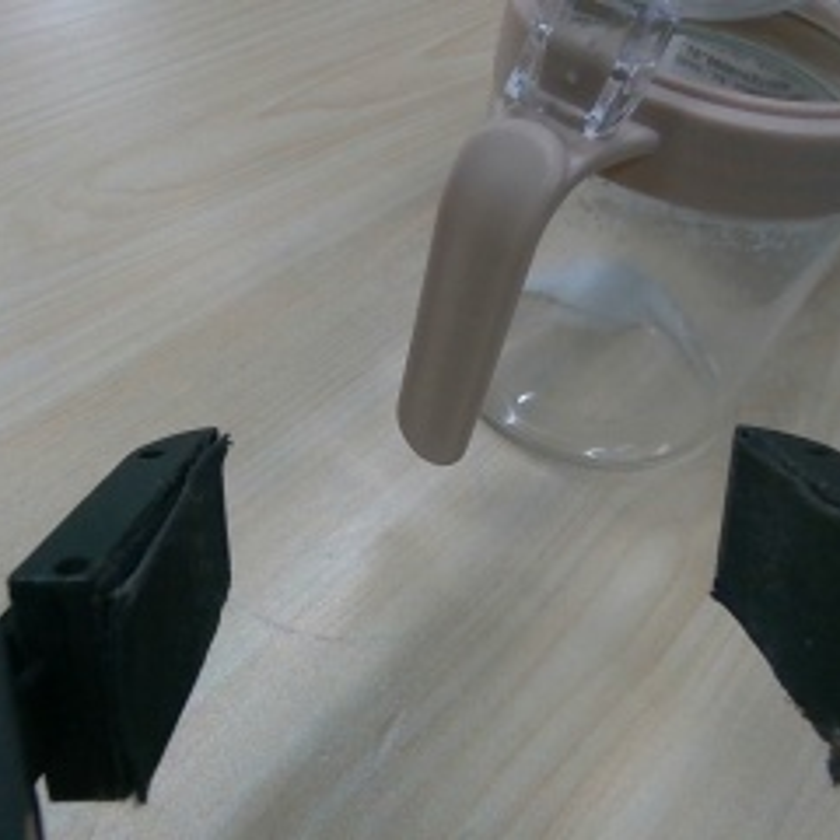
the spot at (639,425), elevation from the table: 0.6 in
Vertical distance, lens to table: 5.8 in
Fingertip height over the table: 2.2 in
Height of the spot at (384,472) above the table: 0.0 in
